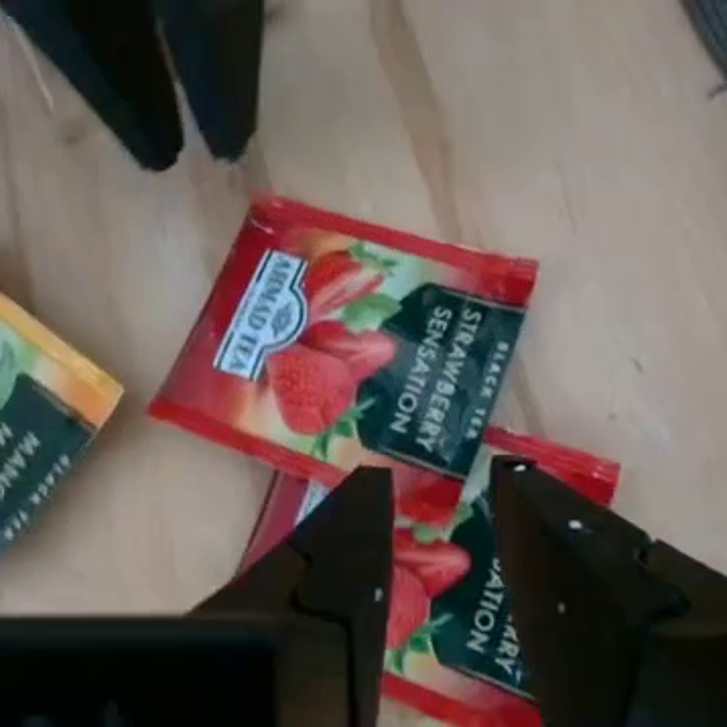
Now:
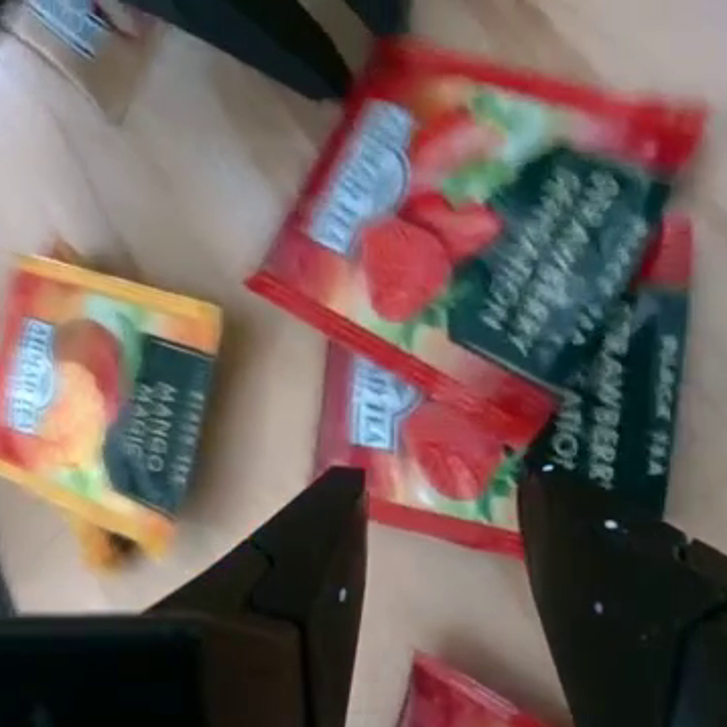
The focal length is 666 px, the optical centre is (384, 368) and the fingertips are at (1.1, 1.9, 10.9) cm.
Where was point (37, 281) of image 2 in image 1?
out of view
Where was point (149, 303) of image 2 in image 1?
[45, 347]
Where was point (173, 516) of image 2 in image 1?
out of view
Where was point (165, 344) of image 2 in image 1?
[47, 396]
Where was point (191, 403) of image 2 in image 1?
[54, 464]
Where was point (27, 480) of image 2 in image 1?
out of view
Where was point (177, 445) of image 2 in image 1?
[19, 499]
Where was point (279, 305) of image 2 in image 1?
[184, 429]
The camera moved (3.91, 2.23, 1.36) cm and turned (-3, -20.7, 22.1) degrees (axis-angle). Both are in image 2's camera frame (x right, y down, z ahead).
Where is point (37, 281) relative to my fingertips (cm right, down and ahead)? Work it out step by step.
Same point in image 1: out of view, so can't triangulate
Depth ≈ 18.1 cm
Right of the camera = (x − centre x) × depth ÷ focal length = (37 − 384) × 18.1 ÷ 666 = -9.4 cm
Down from the camera = (y − centre y) × depth ÷ focal length = (281 − 368) × 18.1 ÷ 666 = -2.4 cm
From the fingertips = (right, down, depth) − fingertips = (-9.4, -2.4, 18.1) − (1.1, 1.9, 10.9) = (-10.5, -4.3, 7.2) cm
Between the fingers? no
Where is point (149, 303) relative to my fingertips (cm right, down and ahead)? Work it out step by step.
Same point in image 1: (45, 347)
Lens distortion: small
Corrected for the turn = (45, 347) rotated by (3, 20.7, -22.1) degrees = (314, 389)
Disparity in x = 314 − 149 = 165 px
Pixels from centre = 314 − 384 = -70 px
Depth = (focal length × move right − pixels from centre × move ahead) ÷ disparity = (666 × 3.91 − (-70) × 1.36) ÷ 165 = (2604.06 − (-95.2)) ÷ 165 = 2699.26 ÷ 165 = 16.4 cm
Right of the camera = (x − centre x) × depth ÷ focal length = (149 − 384) × 16.4 ÷ 666 = -5.8 cm
Down from the camera = (y − centre y) × depth ÷ focal length = (303 − 368) × 16.4 ÷ 666 = -1.6 cm
From the fingertips = (right, down, depth) − fingertips = (-5.8, -1.6, 16.4) − (1.1, 1.9, 10.9) = (-6.9, -3.5, 5.5) cm
Between the fingers? no
